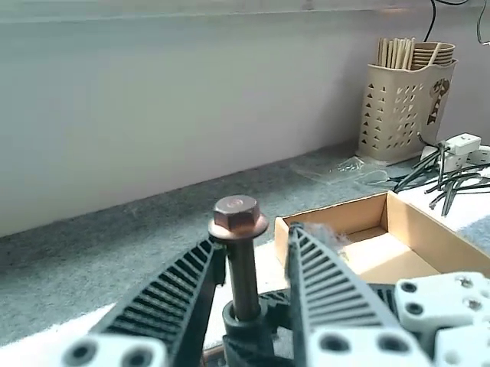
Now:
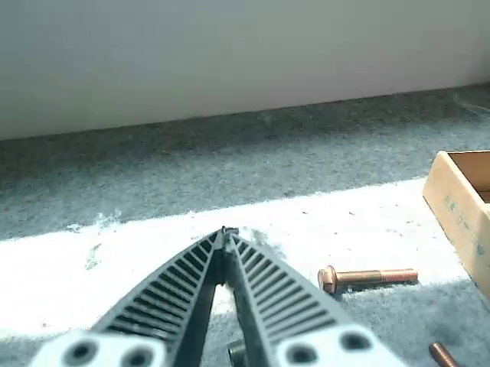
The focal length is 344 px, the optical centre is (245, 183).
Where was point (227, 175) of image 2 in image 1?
[94, 276]
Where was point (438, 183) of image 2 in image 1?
[281, 244]
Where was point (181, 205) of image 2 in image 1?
[43, 320]
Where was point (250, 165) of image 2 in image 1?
[119, 260]
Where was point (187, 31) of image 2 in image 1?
[37, 142]
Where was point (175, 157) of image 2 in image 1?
[36, 269]
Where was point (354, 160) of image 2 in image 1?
hidden
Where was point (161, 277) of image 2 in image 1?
on the gripper
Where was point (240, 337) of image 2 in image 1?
out of view
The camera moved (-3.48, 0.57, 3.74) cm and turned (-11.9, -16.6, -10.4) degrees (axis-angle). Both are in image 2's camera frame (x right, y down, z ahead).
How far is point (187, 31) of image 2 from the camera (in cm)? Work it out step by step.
Same point in image 1: (37, 142)
Lens distortion: small
Corrected for the turn = (37, 142) rotated by (11.9, 16.6, 10.4) degrees = (164, 49)
Parallax in x = 164 - 187 = -23 px
Pixels from centre = 164 - 245 = -81 px
Depth = (focal length * move right - pixels from centre * move ahead) / parallax = (344 * (-3.48) - (-81) * 3.74) / (-23) = (-1197.12 - (-302.94)) / (-23) = -894.18 / (-23) = 38.9 cm
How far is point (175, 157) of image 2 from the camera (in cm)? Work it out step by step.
Same point in image 1: (36, 269)
Lens distortion: small
Corrected for the turn = (36, 269) rotated by (11.9, 16.6, 10.4) degrees = (153, 165)
Parallax in x = 153 - 175 = -22 px
Pixels from centre = 153 - 245 = -92 px
Depth = (focal length * move right - pixels from centre * move ahead) / parallax = (344 * (-3.48) - (-92) * 3.74) / (-22) = (-1197.12 - (-344.08)) / (-22) = -853.04 / (-22) = 38.8 cm
